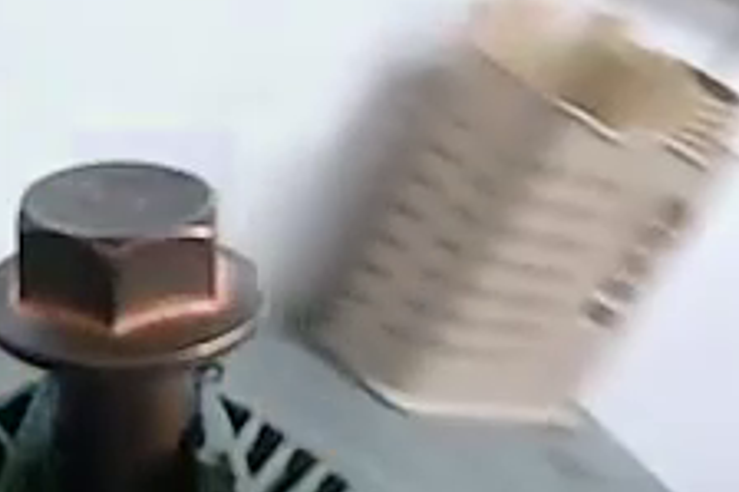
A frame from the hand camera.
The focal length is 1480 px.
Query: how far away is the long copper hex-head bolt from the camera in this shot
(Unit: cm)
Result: I'd say 11.1 cm.
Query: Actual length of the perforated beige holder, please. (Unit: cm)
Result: Probably 20.1 cm.
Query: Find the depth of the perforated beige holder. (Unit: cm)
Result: I'd estimate 63.0 cm.
